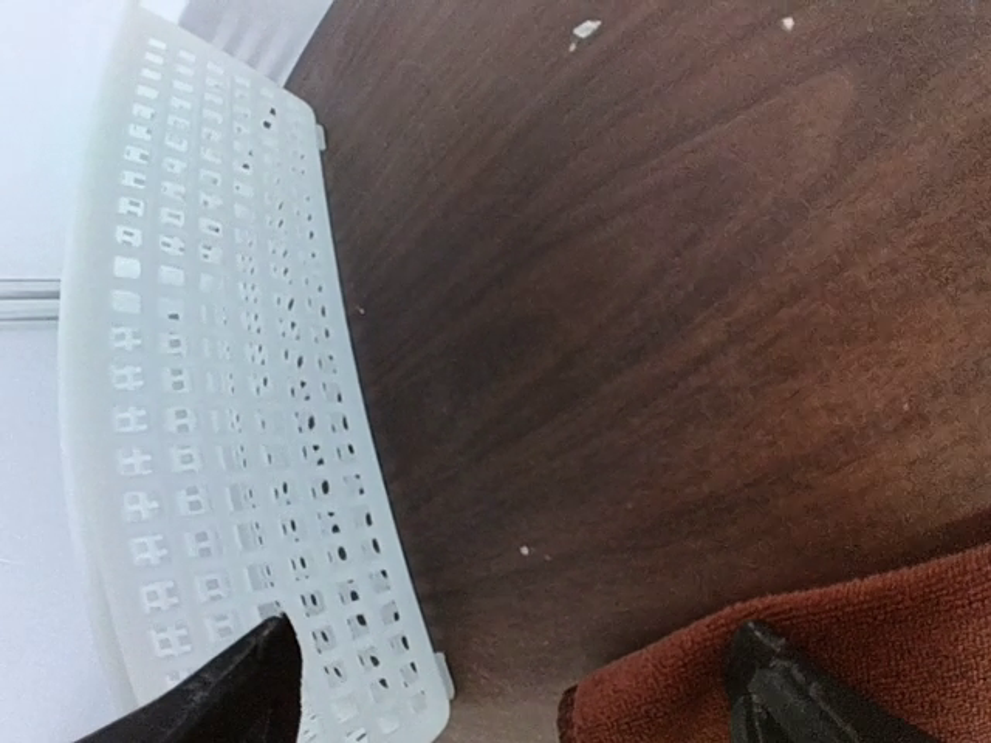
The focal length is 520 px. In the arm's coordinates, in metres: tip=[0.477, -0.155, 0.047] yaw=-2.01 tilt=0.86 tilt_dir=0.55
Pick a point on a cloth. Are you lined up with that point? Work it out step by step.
Cloth: pixel (903, 635)
Where the gripper would land if lowered straight down: (614, 605)
Offset right in the picture ≈ 0.068 m
Offset up in the picture ≈ 0.011 m (measured in the arm's xy plane; from this camera angle, the point appears below the landing spot)
Picture right, in the arm's axes = (cos(yaw), sin(yaw)) = (cos(-2.01), sin(-2.01)) = (-0.425, -0.905)
Picture up, in the arm's axes = (-sin(yaw), cos(yaw)) = (0.905, -0.425)
Move = offset right × picture right + offset up × picture up = 0.068 × (-0.425, -0.905) + 0.011 × (0.905, -0.425) = (-0.019, -0.066) m
Goal = tip + move = (0.477, -0.155) + (-0.019, -0.066) = (0.458, -0.221) m
Distance to move = √((-0.019)² + (-0.066)²) = 0.069 m
Lined up (within 0.02 m)? 0.069 ≥ 0.02, so no
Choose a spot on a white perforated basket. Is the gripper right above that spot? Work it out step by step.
White perforated basket: pixel (228, 502)
Where the gripper would land if lowered straight down: (614, 605)
Offset right in the picture ≈ -0.071 m
Offset up in the picture ≈ 0.023 m
Picture right, in the arm's axes = (cos(yaw), sin(yaw)) = (cos(-2.01), sin(-2.01)) = (-0.425, -0.905)
Picture up, in the arm's axes = (-sin(yaw), cos(yaw)) = (0.905, -0.425)
Move = offset right × picture right + offset up × picture up = -0.071 × (-0.425, -0.905) + 0.023 × (0.905, -0.425) = (0.051, 0.054) m
Goal = tip + move = (0.477, -0.155) + (0.051, 0.054) = (0.528, -0.101) m
Distance to move = √(0.051² + 0.054²) = 0.074 m
Lined up (within 0.02 m)? 0.074 ≥ 0.02, so no
